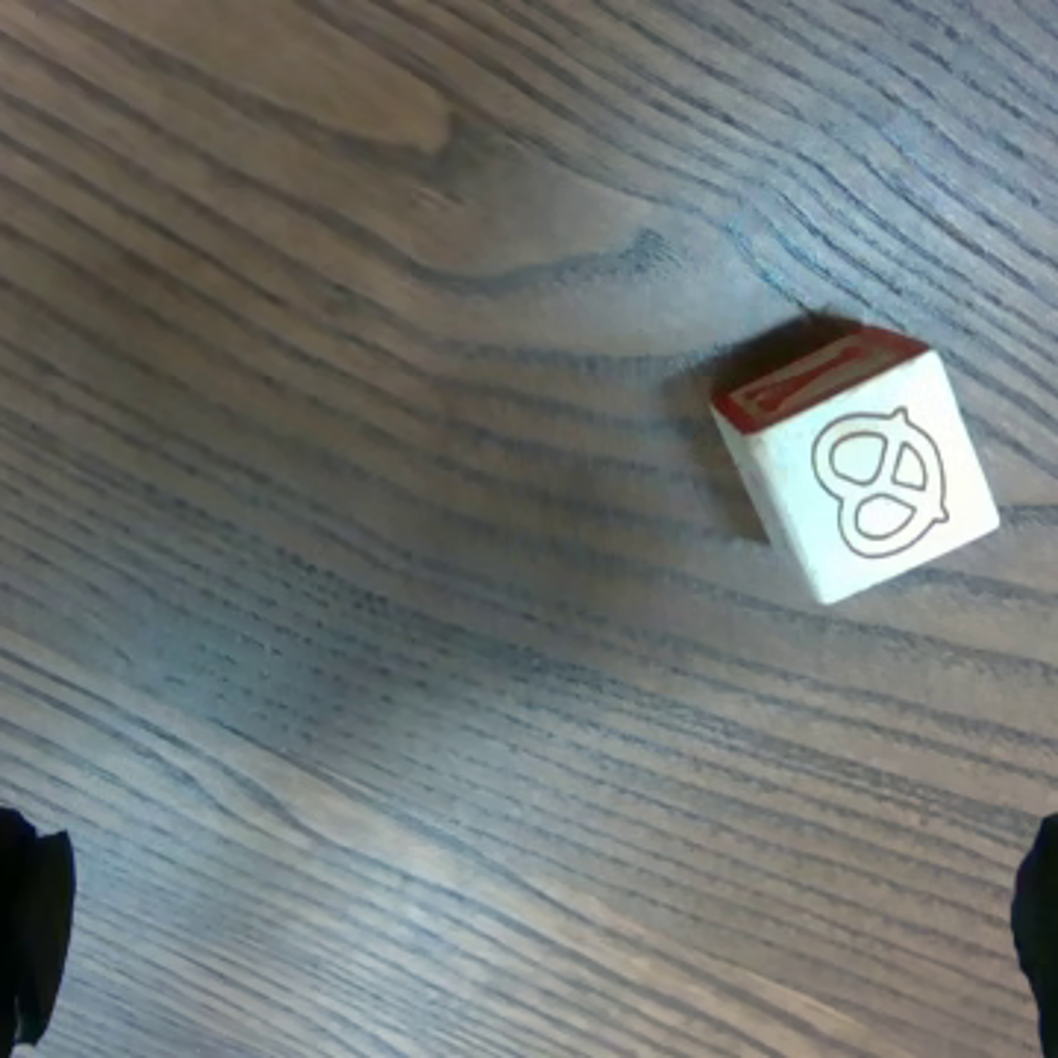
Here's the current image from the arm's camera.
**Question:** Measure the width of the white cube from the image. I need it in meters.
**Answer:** 0.031 m

